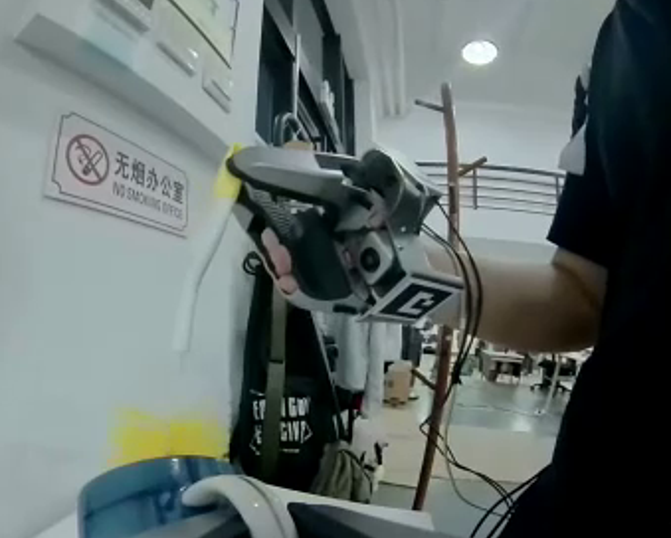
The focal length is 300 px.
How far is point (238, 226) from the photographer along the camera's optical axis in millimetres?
609

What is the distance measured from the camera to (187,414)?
1.403 ft

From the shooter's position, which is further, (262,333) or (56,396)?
(262,333)

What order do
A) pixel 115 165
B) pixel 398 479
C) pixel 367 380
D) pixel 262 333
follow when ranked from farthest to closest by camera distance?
pixel 398 479 → pixel 367 380 → pixel 262 333 → pixel 115 165

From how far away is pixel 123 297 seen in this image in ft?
1.106

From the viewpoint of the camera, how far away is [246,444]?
490 millimetres

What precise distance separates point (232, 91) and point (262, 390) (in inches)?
23.33

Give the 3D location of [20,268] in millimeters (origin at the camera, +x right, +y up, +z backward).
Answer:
(-305, 23, -202)

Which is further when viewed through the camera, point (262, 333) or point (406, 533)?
point (262, 333)

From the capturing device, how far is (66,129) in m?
0.263

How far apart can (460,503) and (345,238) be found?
2.155 metres

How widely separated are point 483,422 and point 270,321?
342.5 cm

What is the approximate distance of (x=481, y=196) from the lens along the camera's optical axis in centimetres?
507.8

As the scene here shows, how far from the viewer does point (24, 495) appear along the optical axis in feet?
0.458

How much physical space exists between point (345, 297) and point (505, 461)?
9.404ft

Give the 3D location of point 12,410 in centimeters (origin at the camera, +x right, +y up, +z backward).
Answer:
(-31.0, -11.8, -16.2)

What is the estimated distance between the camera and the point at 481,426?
2875 mm
